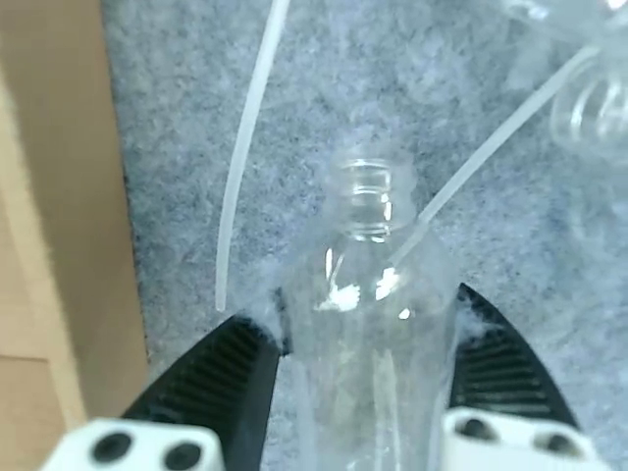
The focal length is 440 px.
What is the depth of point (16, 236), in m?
0.077
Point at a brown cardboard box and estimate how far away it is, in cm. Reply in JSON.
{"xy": [73, 353], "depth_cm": 9.4}
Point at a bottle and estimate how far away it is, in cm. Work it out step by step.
Pixel: (371, 318)
Edges: (286, 307), (452, 307)
Size in pixels = 452 - 286 = 166 px
Actual size ≈ 4.5 cm
Distance = focal length · actual size / size in pixels = 440 · 4.5 / 166 = 11.9 cm
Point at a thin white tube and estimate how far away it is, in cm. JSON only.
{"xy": [556, 80], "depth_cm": 10.3}
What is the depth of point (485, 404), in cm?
8.6
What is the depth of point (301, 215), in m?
0.121
